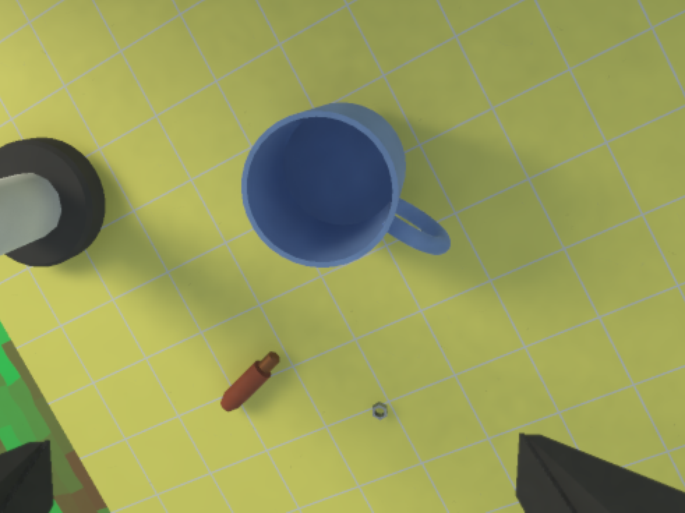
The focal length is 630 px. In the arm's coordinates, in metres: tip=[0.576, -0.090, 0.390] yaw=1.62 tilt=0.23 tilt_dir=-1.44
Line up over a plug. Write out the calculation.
Plug: at (249, 382)
Where the gripper would land: (390, 190)
Gap right in the picture ≈ -0.091 m
Gap up in the picture ≈ -0.136 m
Picture right, in the arm's axes = (cos(yaw), sin(yaw)) = (cos(1.62), sin(1.62)) = (-0.049, 0.999)
Picture up, in the arm's axes = (-sin(yaw), cos(yaw)) = (-0.999, -0.049)
Move = gap right × picture right + gap up × picture up = -0.091 × (-0.049, 0.999) + (-0.136) × (-0.999, -0.049) = (0.140, -0.084) m
Goal = tip + move = (0.576, -0.090) + (0.140, -0.084) = (0.716, -0.174) m
Length of the move = √(0.140² + (-0.084)²) = 0.163 m
Lined up before the move (within 0.02 m)? 0.163 ≥ 0.02, so no
